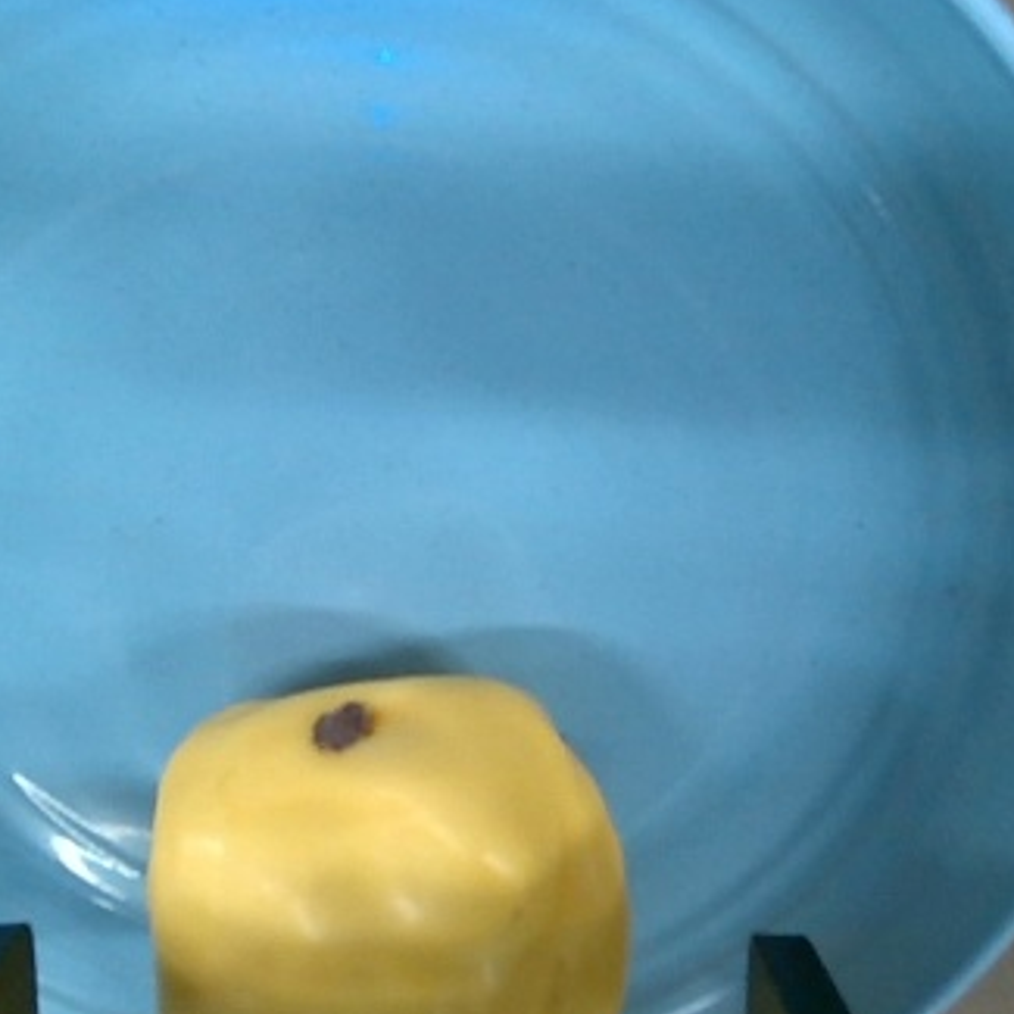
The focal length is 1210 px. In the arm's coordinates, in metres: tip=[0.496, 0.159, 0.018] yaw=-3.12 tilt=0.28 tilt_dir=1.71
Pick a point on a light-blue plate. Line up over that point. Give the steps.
Light-blue plate: pixel (123, 248)
Going straight down, the gripper lands at: (402, 956)
Error right in the picture ≈ -0.030 m
Error up in the picture ≈ 0.093 m
Picture right, in the arm's axes = (cos(yaw), sin(yaw)) = (cos(-3.12), sin(-3.12)) = (-1.000, -0.022)
Picture up, in the arm's axes = (-sin(yaw), cos(yaw)) = (0.022, -1.000)
Move = error right × picture right + error up × picture up = -0.030 × (-1.000, -0.022) + 0.093 × (0.022, -1.000) = (0.032, -0.092) m
Goal = tip + move = (0.496, 0.159) + (0.032, -0.092) = (0.528, 0.067) m
Length of the move = √(0.032² + (-0.092)²) = 0.097 m
Lined up before the move (within 0.02 m)? 0.097 ≥ 0.02, so no
